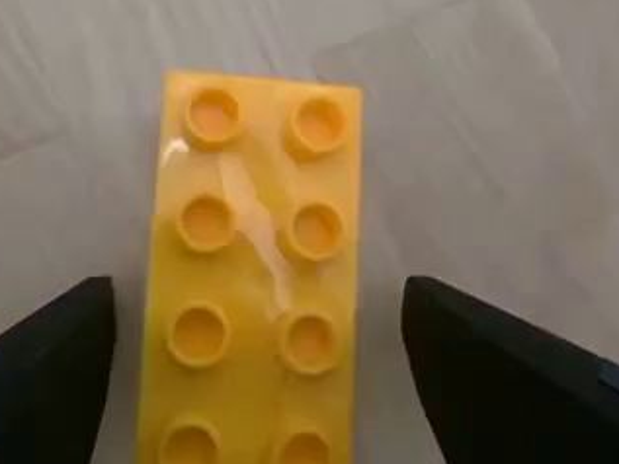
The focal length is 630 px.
Please give distance of the surface at (x=414, y=195) from the surface at (x=426, y=96). (in millimetres)
Answer:
18 mm
Please give distance of the surface at (x=348, y=84) from the surface at (x=586, y=94). (in millimetres)
Answer:
44 mm
Please give distance of the surface at (x=596, y=174) from the surface at (x=8, y=433). (in millimetres)
Answer:
104 mm
What's the distance from my viewpoint to the surface at (x=8, y=433)? (in millimetres)
Answer:
60 mm
How far back from the lens is the surface at (x=596, y=174)? (in millimetres)
Answer:
120 mm
The surface at (x=414, y=195) is how far from the camera? (in millimetres)
Answer:
111 mm
Compare the surface at (x=305, y=445) with the surface at (x=348, y=84): which one is closer to the camera?
Answer:
The surface at (x=305, y=445)
